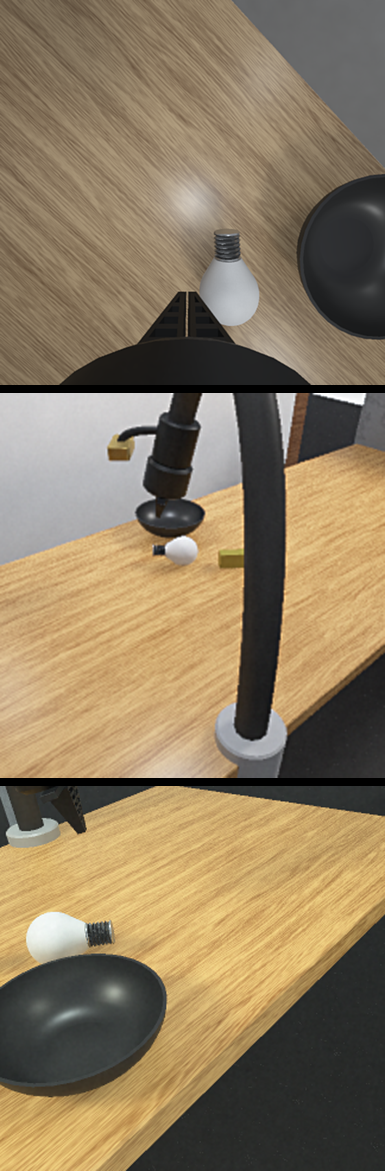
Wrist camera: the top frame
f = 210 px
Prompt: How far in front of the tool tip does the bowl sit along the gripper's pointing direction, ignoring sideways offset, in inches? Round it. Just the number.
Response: 5

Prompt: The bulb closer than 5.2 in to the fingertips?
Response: Yes.

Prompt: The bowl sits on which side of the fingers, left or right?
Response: right

